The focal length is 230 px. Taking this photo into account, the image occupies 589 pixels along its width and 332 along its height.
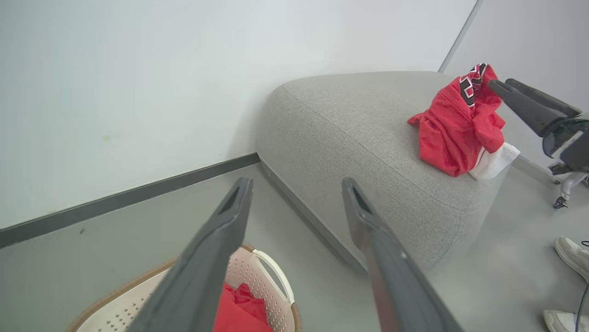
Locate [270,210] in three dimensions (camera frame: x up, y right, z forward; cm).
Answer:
(-10.3, -7.6, 67.7)

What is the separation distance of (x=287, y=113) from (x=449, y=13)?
107.9 cm

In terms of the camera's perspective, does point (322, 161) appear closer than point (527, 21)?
Yes

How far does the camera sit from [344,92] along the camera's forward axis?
0.543 m

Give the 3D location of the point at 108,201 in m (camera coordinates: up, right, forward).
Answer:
(-0.061, -0.457, 0.531)

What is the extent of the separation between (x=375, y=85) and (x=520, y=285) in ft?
2.549

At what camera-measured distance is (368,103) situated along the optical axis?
52.0 cm

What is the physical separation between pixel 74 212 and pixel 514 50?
1.778 m

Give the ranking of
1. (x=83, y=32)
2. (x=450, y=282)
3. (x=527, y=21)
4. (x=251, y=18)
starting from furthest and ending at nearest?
1. (x=527, y=21)
2. (x=450, y=282)
3. (x=251, y=18)
4. (x=83, y=32)

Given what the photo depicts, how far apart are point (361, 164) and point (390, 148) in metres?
0.062

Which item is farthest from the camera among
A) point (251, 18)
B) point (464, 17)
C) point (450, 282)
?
point (464, 17)

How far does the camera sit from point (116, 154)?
481 millimetres

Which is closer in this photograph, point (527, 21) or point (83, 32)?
point (83, 32)

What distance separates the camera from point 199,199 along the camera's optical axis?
2.106 ft

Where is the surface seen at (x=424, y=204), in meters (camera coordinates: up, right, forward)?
(-0.047, 0.222, 0.379)

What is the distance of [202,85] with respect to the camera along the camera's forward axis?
51.2 centimetres

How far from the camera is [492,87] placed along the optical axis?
0.310 meters

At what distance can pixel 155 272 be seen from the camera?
33.9 cm

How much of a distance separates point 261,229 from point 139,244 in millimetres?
294

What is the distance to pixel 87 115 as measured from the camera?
15.84 inches

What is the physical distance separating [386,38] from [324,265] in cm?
83.1

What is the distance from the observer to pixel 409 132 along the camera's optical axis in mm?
462

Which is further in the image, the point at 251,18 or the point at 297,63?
the point at 297,63
